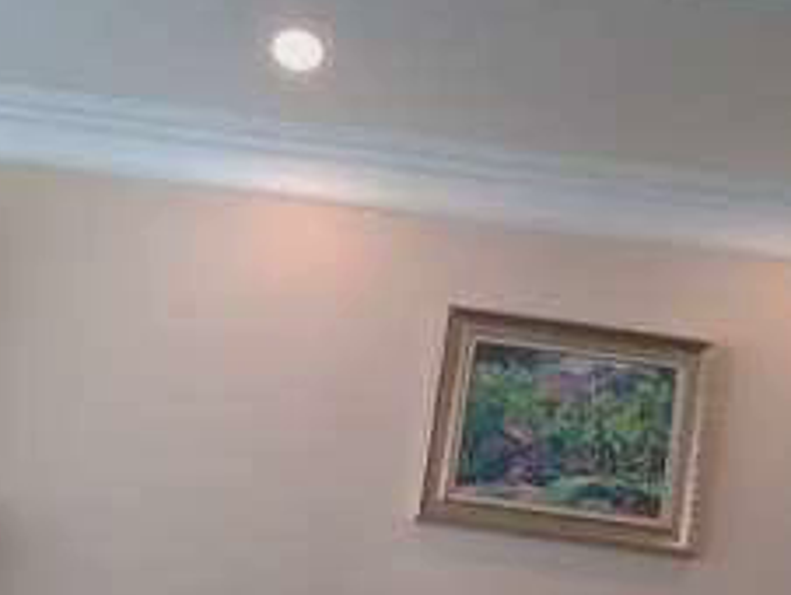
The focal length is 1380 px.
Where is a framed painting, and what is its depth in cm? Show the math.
Pixel: (561, 418)
Edges: (436, 413), (699, 447)
Size in the image = sqrt((699 - 436)^2 + (447 - 413)^2) = 265 px
Real size ≈ 77.4 cm
Depth = focal length * real size / size in the image = 1380 * 77.4 / 265 = 403.1 cm
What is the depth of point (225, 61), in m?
3.88
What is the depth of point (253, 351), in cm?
405.6
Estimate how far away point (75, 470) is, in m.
3.97
